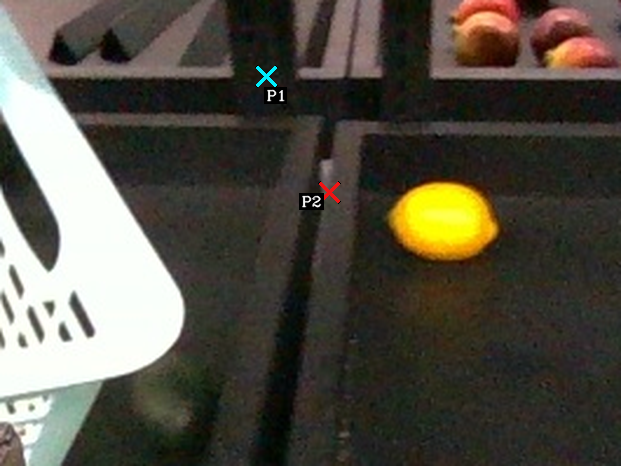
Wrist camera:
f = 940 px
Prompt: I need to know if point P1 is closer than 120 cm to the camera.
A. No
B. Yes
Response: B. Yes

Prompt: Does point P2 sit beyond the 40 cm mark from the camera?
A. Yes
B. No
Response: A. Yes

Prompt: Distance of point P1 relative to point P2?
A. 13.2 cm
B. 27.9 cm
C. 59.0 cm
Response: A. 13.2 cm

